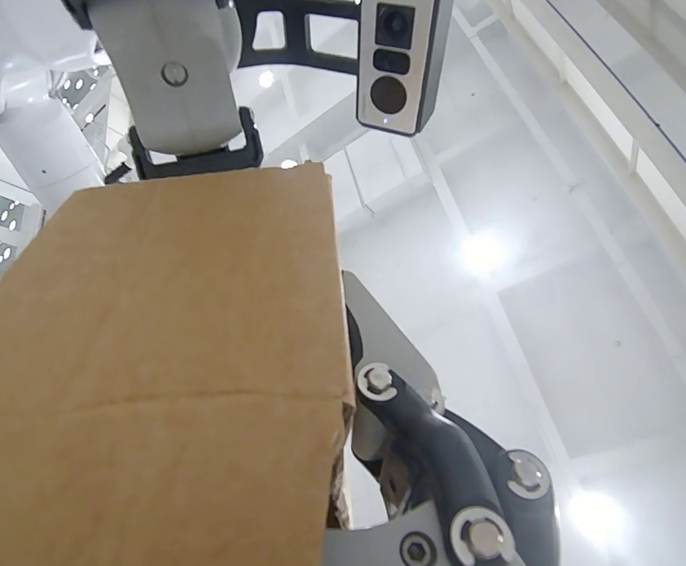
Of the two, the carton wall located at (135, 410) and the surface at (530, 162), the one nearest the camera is the carton wall located at (135, 410).
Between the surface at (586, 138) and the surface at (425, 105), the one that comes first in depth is the surface at (425, 105).
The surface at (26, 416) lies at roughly 0.06 m from the camera.
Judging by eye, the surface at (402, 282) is 6.02 m from the camera.
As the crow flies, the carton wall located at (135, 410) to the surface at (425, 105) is 0.17 m.
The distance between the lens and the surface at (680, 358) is 4.46 m.
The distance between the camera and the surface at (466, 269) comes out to 5.63 m.
